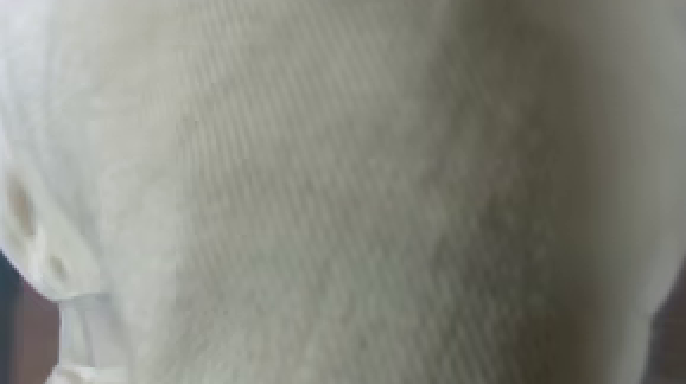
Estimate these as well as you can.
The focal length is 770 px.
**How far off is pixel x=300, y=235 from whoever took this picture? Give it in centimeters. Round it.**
7 cm

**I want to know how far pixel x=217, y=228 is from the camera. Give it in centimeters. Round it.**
7 cm

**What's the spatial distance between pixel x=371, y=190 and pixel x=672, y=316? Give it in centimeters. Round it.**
13 cm

